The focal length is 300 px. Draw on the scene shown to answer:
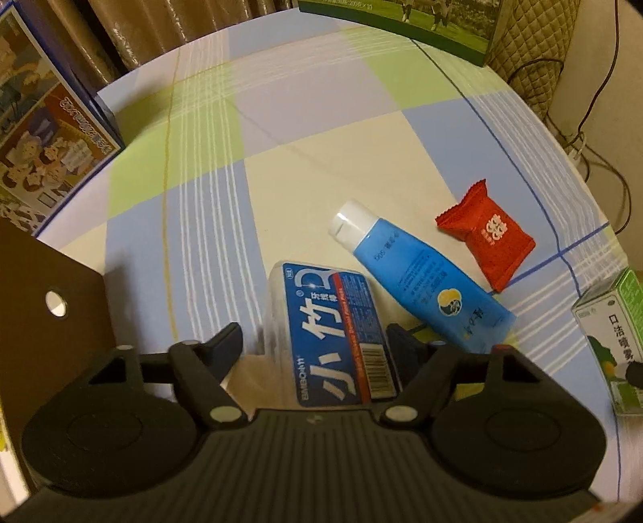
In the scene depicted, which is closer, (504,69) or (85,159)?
(85,159)

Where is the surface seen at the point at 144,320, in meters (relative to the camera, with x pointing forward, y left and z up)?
(0.199, 0.130, -0.050)

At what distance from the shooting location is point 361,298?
0.152 meters

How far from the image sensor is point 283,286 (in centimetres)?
14.2

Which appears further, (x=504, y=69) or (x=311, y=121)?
(x=504, y=69)

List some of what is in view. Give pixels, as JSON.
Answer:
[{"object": "clear floss box", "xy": [334, 334]}]

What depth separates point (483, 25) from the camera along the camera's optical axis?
20.8 centimetres

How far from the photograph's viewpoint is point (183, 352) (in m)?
0.094

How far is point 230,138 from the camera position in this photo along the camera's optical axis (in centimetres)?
25.1

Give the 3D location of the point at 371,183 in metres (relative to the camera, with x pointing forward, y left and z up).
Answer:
(0.218, -0.043, 0.054)

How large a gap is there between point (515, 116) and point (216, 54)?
0.365 metres

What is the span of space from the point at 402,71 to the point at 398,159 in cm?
12.6

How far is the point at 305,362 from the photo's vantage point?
0.114 metres

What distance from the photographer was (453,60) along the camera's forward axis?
0.266 m

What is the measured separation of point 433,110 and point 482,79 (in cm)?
9.8

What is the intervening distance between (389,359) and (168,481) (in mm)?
107

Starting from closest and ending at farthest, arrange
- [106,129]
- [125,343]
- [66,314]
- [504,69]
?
[66,314] < [125,343] < [106,129] < [504,69]

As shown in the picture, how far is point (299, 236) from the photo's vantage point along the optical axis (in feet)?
0.685
